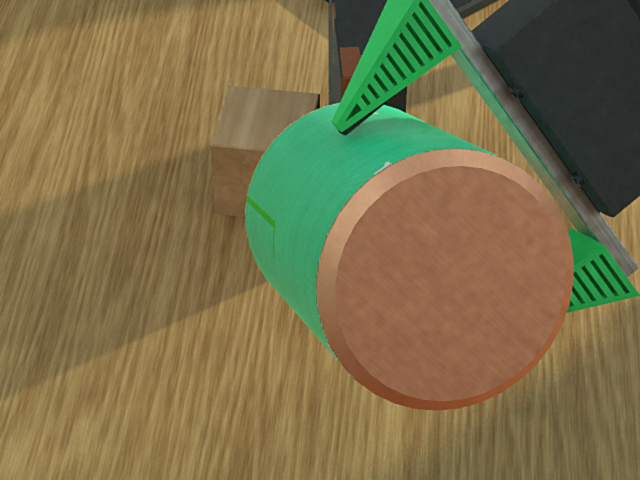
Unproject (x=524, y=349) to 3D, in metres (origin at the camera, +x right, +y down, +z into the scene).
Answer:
(0.057, 0.030, 0.443)

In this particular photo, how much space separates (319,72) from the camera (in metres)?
0.765

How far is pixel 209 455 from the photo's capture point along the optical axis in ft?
1.969

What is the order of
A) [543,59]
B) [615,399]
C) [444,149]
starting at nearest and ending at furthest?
1. [444,149]
2. [543,59]
3. [615,399]

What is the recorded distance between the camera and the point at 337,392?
62.2 centimetres

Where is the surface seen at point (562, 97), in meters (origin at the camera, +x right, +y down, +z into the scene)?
(0.072, -0.042, 0.471)

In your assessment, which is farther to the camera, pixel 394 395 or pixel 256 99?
pixel 256 99

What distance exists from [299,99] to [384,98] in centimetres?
22.1

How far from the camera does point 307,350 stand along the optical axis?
0.638 m

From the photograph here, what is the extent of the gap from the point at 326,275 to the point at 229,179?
257mm

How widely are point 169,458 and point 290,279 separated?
0.527 feet

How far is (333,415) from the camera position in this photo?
0.614 meters

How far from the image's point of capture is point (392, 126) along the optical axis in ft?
1.546

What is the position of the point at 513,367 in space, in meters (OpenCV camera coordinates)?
(0.054, 0.036, 0.443)

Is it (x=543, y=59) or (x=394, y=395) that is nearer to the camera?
(x=394, y=395)

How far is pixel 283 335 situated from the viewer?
64.4 centimetres

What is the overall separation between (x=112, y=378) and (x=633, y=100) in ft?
0.823

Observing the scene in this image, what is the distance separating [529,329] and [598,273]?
64mm

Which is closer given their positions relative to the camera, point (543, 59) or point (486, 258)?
point (486, 258)

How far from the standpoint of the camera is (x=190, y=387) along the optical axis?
0.624m

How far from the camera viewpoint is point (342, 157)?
18.01 inches

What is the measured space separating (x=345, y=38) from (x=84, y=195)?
141 mm

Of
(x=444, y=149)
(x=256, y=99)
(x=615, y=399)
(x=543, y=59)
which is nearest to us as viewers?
(x=444, y=149)
